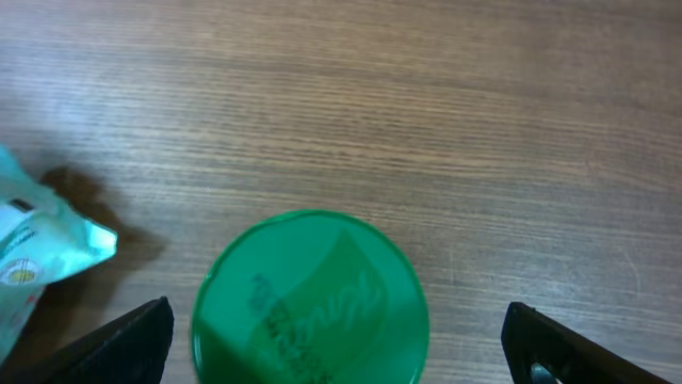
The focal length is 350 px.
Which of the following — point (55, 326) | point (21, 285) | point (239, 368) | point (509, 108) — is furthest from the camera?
point (509, 108)

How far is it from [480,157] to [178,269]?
17.2 centimetres

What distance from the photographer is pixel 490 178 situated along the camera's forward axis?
7.55 inches

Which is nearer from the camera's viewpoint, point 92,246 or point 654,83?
point 92,246

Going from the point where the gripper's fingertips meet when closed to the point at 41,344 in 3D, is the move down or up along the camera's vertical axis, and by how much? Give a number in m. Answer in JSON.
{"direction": "down", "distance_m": 0.039}

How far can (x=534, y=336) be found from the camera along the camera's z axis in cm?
8.0

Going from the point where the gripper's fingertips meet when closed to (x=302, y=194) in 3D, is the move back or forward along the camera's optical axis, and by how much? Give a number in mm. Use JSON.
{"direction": "forward", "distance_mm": 89}

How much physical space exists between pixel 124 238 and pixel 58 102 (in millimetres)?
84

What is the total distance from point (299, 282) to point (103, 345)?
44 millimetres

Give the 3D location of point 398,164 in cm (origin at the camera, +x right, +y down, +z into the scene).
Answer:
(3.3, -1.5, 19.0)

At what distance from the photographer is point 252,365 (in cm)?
8.7

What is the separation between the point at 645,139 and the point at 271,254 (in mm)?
232

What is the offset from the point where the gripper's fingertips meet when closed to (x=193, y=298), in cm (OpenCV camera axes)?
(-7.2, 1.9, 7.8)

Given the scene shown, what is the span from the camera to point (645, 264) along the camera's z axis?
0.19 meters

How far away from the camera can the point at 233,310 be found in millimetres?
89

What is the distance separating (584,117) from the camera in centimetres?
20.1

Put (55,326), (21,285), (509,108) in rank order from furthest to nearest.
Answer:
(509,108) → (55,326) → (21,285)

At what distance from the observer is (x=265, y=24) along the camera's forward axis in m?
0.20

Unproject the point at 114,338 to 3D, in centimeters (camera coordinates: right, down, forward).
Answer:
(-4.6, 3.0, 7.1)

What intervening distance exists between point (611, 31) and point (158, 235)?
0.954 ft

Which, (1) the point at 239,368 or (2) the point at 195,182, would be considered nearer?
(1) the point at 239,368

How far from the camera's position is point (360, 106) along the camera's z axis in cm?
19.4

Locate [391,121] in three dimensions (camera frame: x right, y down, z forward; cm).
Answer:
(3.0, -3.9, 19.4)

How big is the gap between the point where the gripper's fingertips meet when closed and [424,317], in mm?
24

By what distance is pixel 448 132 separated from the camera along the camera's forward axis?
0.639 feet

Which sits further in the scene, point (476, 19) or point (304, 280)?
point (476, 19)
